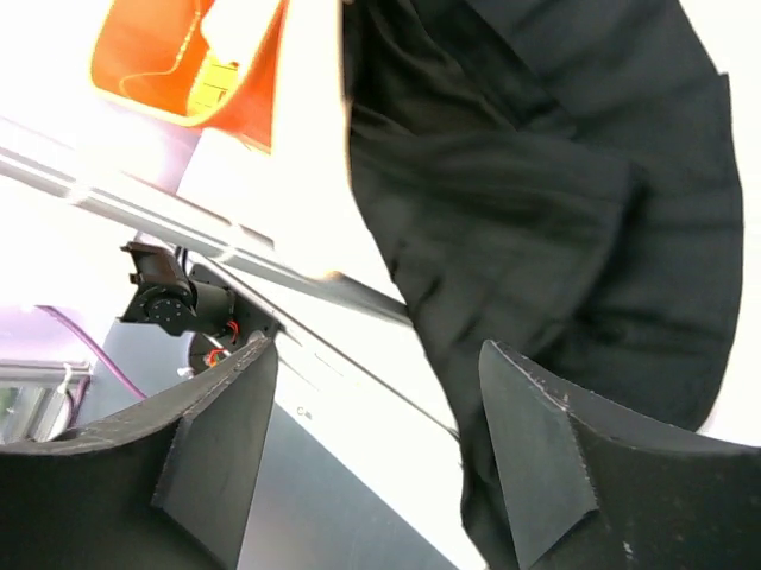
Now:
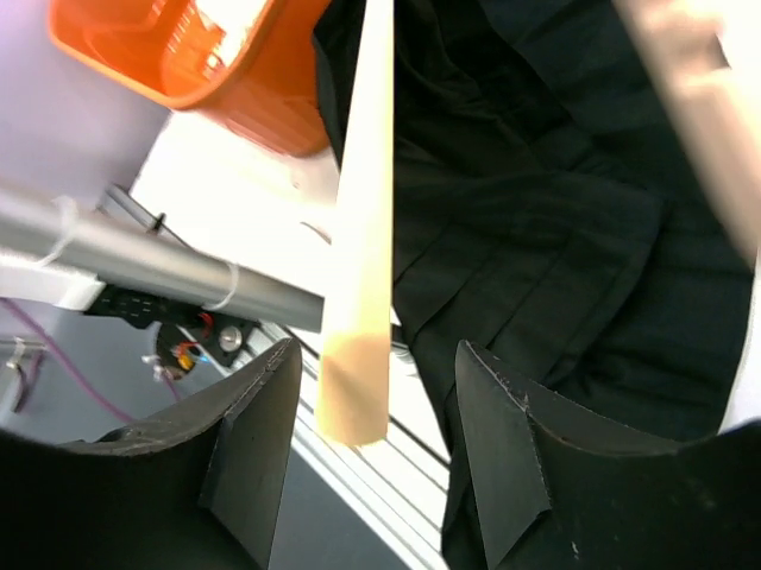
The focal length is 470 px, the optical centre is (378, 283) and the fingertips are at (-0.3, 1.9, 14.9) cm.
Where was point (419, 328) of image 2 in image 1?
[418, 302]
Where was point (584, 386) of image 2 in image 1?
[581, 347]
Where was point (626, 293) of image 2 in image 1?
[606, 257]
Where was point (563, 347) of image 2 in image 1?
[548, 312]
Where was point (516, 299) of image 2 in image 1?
[502, 265]
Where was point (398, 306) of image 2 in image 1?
[399, 280]
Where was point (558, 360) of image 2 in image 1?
[544, 325]
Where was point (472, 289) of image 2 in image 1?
[461, 254]
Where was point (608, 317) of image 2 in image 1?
[590, 281]
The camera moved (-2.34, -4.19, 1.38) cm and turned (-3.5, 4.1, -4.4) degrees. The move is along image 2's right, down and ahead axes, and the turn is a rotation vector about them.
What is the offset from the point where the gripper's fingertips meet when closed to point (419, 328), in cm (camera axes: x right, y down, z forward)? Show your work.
Same point in image 1: (418, 302)
Lens distortion: small
With the camera's turn undone = (418, 302) rotated by (3.5, -4.1, 4.4) degrees = (384, 275)
Shift in y = 275 - 328 = -53 px
Pixels from centre = 275 - 283 = -8 px
Depth = (focal length × move down - pixels from centre × move ahead) / shift = (470 × (-4.19) - (-8) × 1.38) / (-53) = (-1969.3 - (-11.04)) / (-53) = -1958.26 / (-53) = 36.9 cm
Right of the camera = (x - centre x) × depth / focal length = (419 - 378) × 36.9 / 470 = 3.2 cm
Down from the camera = (y - centre y) × depth / focal length = (328 - 283) × 36.9 / 470 = 3.5 cm
From the fingertips = (right, down, depth) - fingertips = (3.2, 3.5, 36.9) - (-0.3, 1.9, 14.9) = (3.5, 1.6, 22.0) cm
If I closed now, would that point be between the fingertips? no
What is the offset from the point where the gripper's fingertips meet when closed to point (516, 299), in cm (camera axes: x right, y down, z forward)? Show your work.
Same point in image 1: (502, 265)
Lens distortion: small
With the camera's turn undone = (502, 265) rotated by (3.5, -4.1, 4.4) degrees = (469, 245)
Shift in y = 245 - 299 = -54 px
Pixels from centre = 245 - 283 = -38 px
Depth = (focal length × move down - pixels from centre × move ahead) / shift = (470 × (-4.19) - (-38) × 1.38) / (-54) = (-1969.3 - (-52.44)) / (-54) = -1916.86 / (-54) = 35.5 cm
Right of the camera = (x - centre x) × depth / focal length = (516 - 378) × 35.5 / 470 = 10.4 cm
Down from the camera = (y - centre y) × depth / focal length = (299 - 283) × 35.5 / 470 = 1.2 cm
From the fingertips = (right, down, depth) - fingertips = (10.4, 1.2, 35.5) - (-0.3, 1.9, 14.9) = (10.7, -0.7, 20.6) cm
If I closed now, would that point be between the fingertips? no
